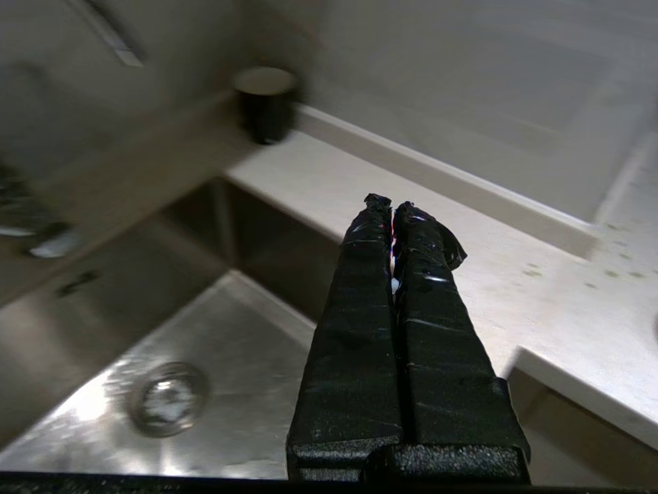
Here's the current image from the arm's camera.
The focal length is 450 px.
Checking point (186,402) against point (550,421), the one with less depth is point (550,421).
Checking point (319,146) against point (415,107), the one with less depth is point (415,107).
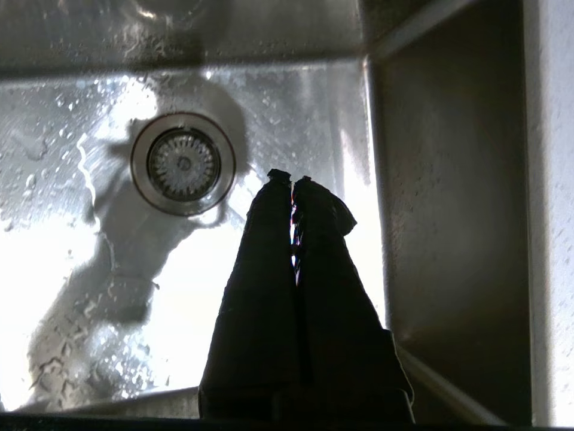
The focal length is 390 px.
Checking point (527,267) against point (451,340), the one with less depth is point (527,267).
Checking point (77,126) against point (550,369), the one with less depth is point (550,369).
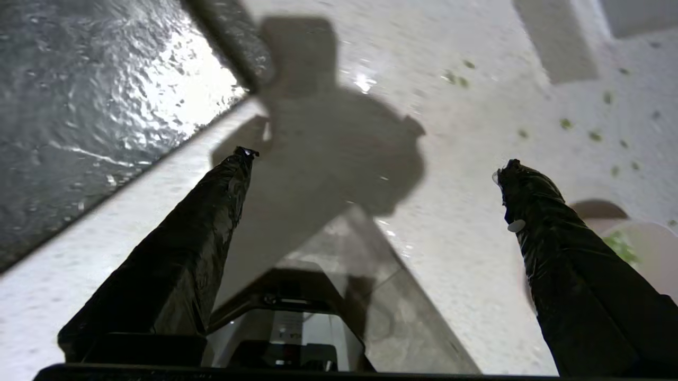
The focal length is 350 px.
Checking point (161,30) against point (438,55), the one with less depth is point (161,30).
Checking point (114,122) against point (329,277), the one with less depth is point (114,122).
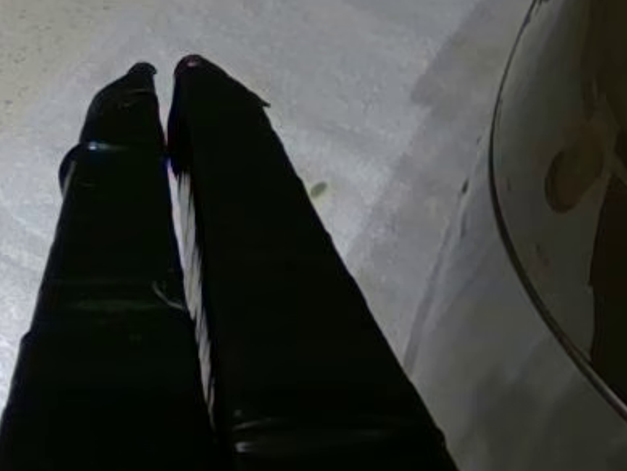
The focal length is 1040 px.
Checking point (202,26) against point (18,242), the one with less depth is point (18,242).
Checking point (13,284) against point (622,336), the one with less depth is point (622,336).
